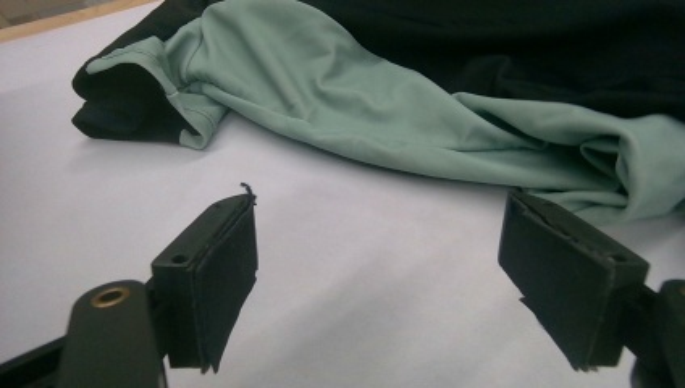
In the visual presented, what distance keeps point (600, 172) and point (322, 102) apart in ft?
0.453

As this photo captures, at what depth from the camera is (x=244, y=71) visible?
0.199 m

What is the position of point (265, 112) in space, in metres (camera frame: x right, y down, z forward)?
(-0.042, -0.044, 0.190)

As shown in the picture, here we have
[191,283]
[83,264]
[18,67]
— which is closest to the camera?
[191,283]

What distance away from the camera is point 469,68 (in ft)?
0.668

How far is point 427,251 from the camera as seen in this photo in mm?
147

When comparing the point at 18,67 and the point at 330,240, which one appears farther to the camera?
the point at 18,67

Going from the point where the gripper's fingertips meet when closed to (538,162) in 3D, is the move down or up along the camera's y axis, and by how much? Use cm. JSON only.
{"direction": "up", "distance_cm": 2.2}

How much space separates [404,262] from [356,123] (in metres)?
0.080

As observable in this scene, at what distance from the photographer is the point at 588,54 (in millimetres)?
200

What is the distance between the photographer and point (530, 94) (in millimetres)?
184

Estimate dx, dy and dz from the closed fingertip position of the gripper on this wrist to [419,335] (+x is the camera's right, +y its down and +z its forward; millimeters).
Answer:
(18, 43, 12)

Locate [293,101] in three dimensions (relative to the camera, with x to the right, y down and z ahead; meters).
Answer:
(-0.027, -0.050, 0.188)

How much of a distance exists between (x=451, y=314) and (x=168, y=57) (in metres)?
0.200

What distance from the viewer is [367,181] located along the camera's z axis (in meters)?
0.173

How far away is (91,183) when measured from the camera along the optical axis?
180 mm

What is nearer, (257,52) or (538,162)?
(538,162)

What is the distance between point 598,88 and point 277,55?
0.589ft

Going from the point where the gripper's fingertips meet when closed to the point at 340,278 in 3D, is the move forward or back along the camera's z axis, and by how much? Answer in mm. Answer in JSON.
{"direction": "forward", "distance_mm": 27}

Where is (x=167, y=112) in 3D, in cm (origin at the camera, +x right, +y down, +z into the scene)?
(-9.5, -4.4, 18.9)

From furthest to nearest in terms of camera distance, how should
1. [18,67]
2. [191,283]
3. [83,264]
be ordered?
[18,67]
[83,264]
[191,283]

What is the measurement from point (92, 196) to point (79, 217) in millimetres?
13

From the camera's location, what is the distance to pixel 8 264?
151 mm

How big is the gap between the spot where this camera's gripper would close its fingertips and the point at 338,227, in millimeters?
46

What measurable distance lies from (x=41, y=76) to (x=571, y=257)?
1.088 ft

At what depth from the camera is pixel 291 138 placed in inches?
7.48

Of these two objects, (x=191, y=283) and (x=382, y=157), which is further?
(x=382, y=157)
